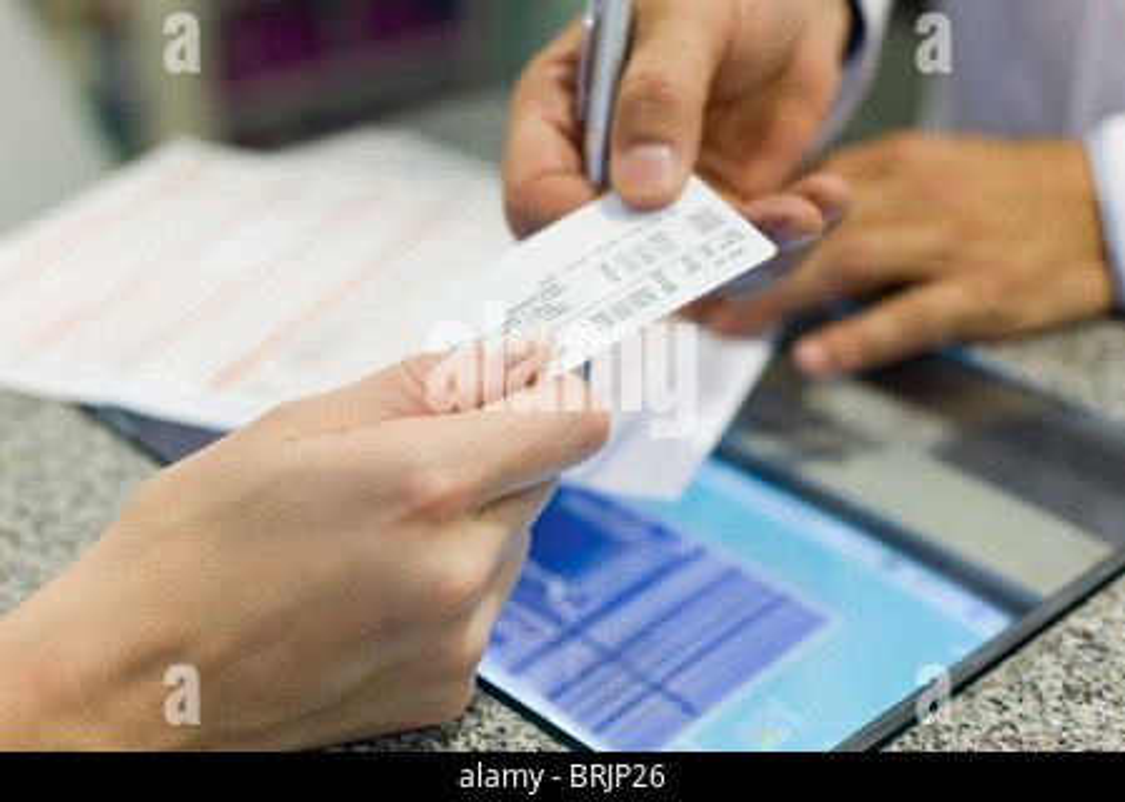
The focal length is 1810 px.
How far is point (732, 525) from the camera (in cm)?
46.6
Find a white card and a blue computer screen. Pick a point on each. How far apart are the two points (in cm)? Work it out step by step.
White card: at (600, 276), depth ≈ 41.5 cm
Blue computer screen: at (722, 620), depth ≈ 43.2 cm
Offset in the image plane ≈ 8.6 cm
Depth offset = 43.2 − 41.5 = 1.7 cm
Straight-line distance = √(offset in the image plane² + depth offset²) = √(8.6² + 1.7²) = 8.8 cm
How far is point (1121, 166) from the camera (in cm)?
58.3
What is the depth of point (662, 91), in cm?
45.9
